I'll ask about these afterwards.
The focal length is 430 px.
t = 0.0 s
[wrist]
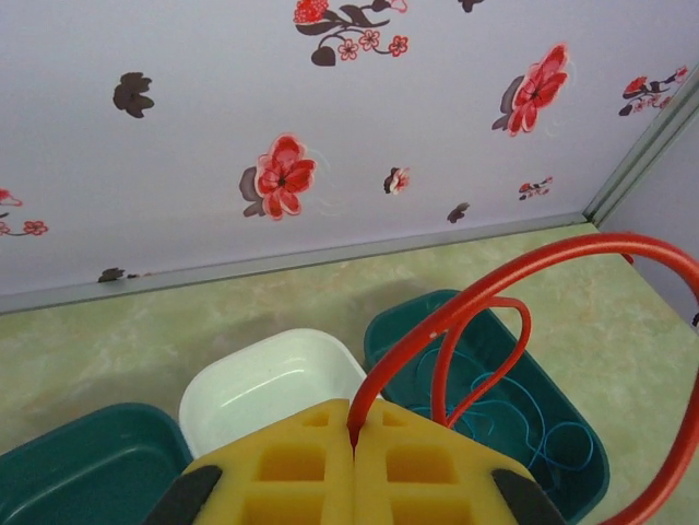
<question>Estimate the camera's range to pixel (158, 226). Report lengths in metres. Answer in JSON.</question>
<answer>{"result_m": 0.486}</answer>
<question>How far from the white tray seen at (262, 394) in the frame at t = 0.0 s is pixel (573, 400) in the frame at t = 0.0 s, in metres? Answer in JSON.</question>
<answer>{"result_m": 0.363}</answer>
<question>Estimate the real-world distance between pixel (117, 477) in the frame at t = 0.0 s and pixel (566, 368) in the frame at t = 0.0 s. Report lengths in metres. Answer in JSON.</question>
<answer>{"result_m": 0.503}</answer>
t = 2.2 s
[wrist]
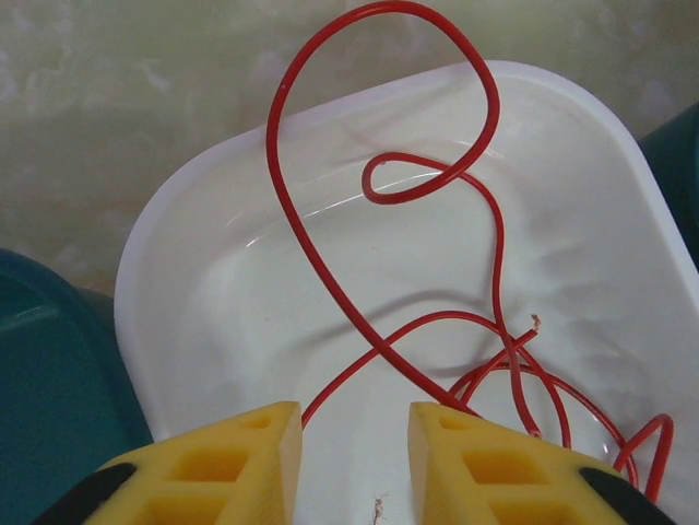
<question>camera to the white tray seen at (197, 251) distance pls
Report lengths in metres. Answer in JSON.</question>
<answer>{"result_m": 0.143}</answer>
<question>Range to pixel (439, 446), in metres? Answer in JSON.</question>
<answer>{"result_m": 0.070}</answer>
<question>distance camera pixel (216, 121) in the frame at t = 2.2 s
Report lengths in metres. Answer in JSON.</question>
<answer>{"result_m": 0.188}</answer>
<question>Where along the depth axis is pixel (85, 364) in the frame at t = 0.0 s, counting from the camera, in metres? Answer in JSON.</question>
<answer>{"result_m": 0.429}</answer>
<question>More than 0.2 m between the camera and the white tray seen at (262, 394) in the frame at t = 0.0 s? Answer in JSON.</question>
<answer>{"result": true}</answer>
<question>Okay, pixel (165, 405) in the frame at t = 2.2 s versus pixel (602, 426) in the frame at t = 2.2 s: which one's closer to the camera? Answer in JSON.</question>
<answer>{"result": "pixel (165, 405) in the frame at t = 2.2 s"}</answer>
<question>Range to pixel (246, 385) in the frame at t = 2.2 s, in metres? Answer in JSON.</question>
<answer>{"result_m": 0.171}</answer>
